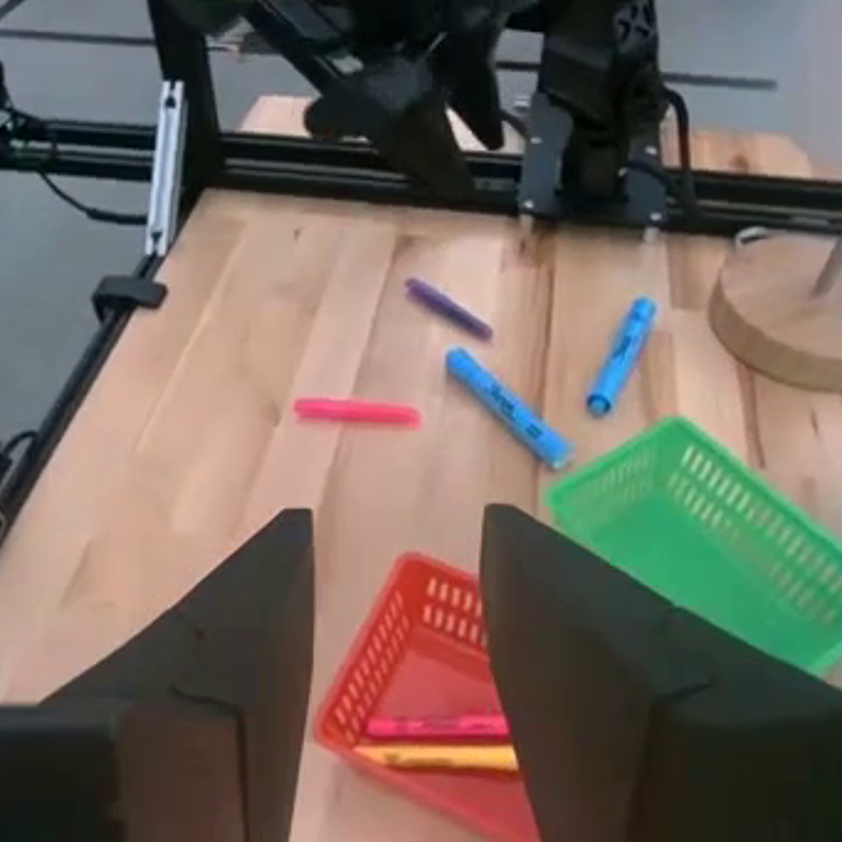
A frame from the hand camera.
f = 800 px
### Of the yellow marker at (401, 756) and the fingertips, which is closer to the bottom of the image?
The yellow marker at (401, 756).

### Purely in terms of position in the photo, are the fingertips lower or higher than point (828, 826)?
Higher.

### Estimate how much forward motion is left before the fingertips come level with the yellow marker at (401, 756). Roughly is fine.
0.22 meters.

